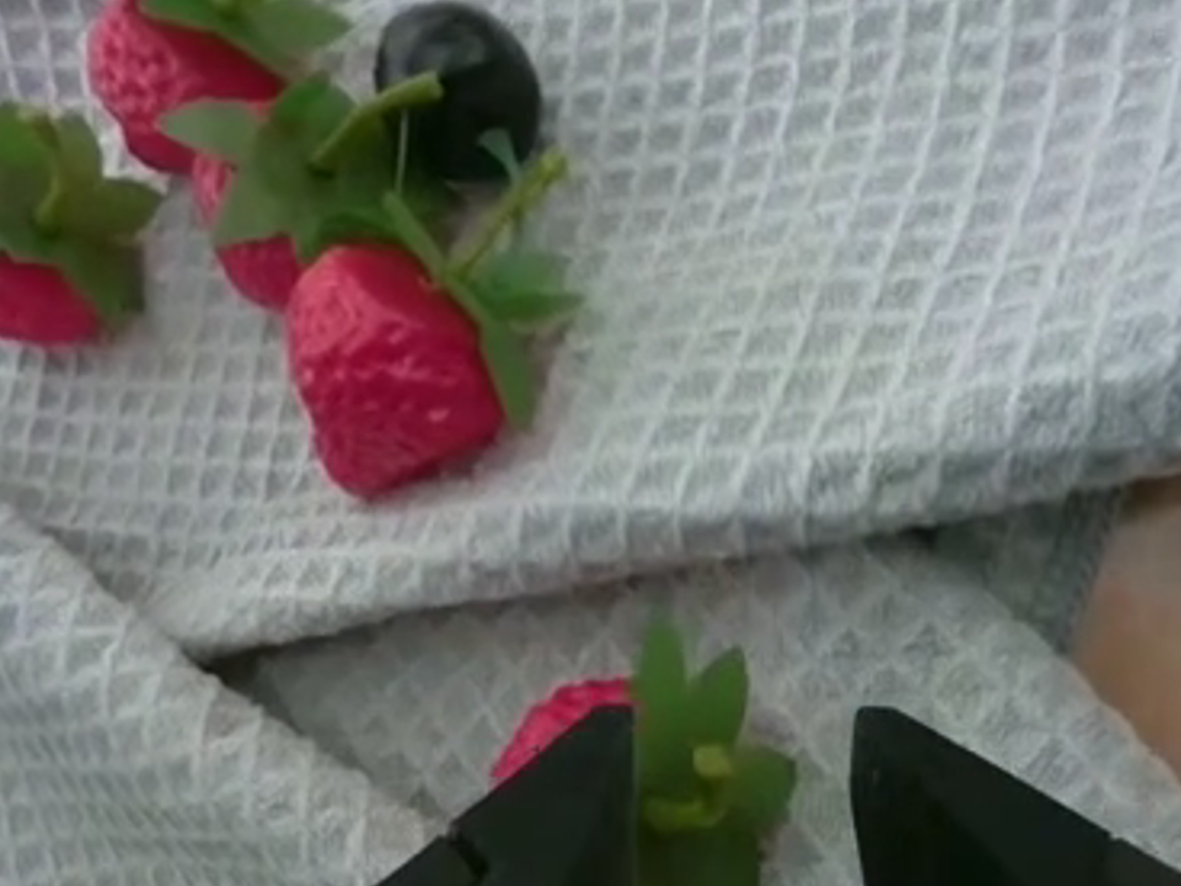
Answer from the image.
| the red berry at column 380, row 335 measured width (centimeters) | 2.4 |
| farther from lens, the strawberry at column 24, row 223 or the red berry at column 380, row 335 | strawberry |
